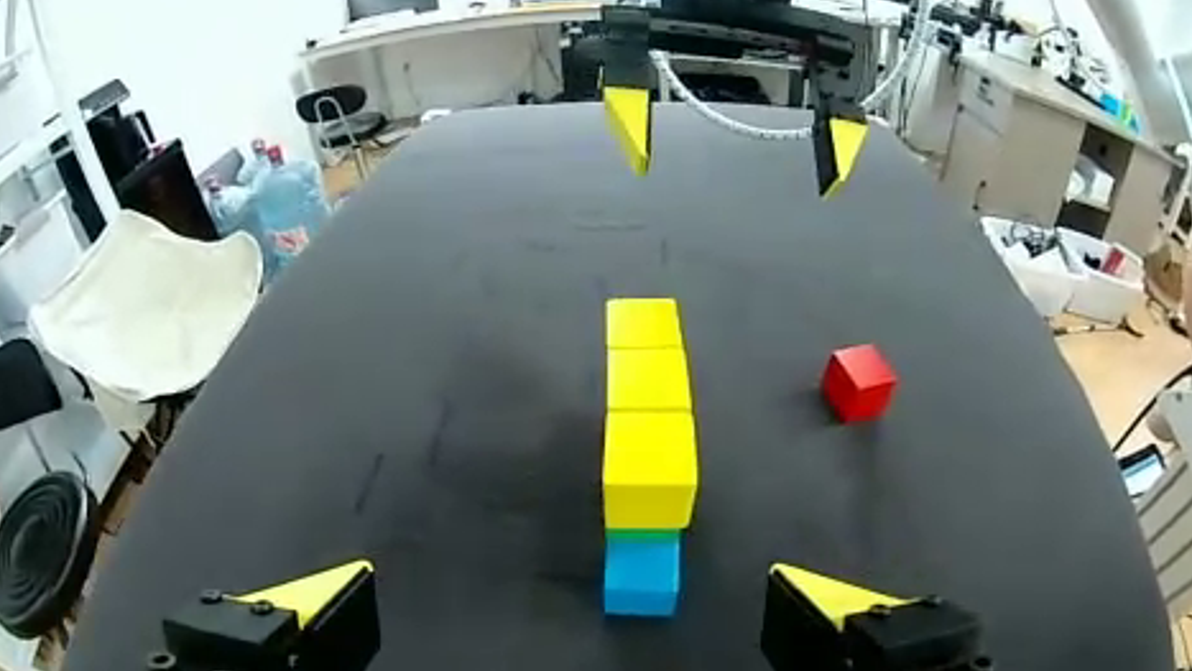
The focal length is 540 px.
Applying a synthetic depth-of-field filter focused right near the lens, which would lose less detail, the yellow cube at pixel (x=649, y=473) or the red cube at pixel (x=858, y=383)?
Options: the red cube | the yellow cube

the yellow cube

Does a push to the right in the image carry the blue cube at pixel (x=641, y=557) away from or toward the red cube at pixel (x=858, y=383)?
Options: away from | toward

toward

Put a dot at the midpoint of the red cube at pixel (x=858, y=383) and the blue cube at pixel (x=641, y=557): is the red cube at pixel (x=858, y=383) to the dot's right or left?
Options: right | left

right

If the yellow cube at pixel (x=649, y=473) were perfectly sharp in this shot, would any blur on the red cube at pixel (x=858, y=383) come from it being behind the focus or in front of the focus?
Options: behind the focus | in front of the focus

behind the focus

